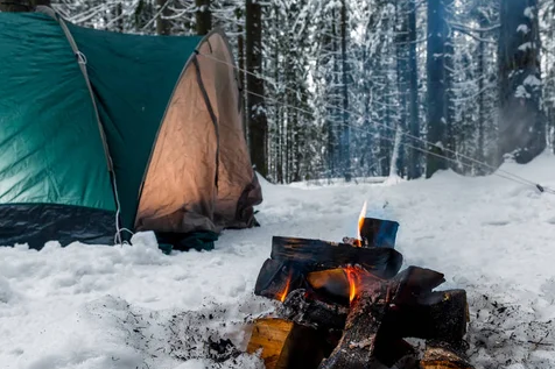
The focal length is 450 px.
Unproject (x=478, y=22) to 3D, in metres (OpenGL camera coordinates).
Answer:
(8.93, 7.19, -19.73)

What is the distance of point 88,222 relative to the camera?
176 inches

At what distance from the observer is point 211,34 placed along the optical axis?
599cm

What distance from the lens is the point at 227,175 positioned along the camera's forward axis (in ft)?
20.7

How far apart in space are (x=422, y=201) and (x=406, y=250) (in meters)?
2.47

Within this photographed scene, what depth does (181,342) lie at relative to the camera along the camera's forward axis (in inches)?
90.9

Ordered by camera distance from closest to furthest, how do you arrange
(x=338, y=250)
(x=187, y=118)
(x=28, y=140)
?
(x=338, y=250)
(x=28, y=140)
(x=187, y=118)

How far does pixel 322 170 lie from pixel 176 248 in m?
30.8

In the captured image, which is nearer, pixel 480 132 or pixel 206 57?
pixel 206 57

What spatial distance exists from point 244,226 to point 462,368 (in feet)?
14.4

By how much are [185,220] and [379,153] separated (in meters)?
29.7

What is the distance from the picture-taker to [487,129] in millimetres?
29144

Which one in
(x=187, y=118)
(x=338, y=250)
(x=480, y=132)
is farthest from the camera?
(x=480, y=132)

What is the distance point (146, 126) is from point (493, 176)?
5.09 metres

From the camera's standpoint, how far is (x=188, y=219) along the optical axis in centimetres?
506

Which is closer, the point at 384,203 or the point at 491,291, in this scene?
the point at 491,291

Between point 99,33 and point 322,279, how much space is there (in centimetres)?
442

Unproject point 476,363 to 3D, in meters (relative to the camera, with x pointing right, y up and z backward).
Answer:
(0.95, -0.86, -2.08)

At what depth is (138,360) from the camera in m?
1.98

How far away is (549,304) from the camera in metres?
2.60

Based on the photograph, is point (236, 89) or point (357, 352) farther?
point (236, 89)

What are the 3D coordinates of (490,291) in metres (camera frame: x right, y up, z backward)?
(1.44, -0.72, -2.94)

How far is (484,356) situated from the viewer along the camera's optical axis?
2.14 metres
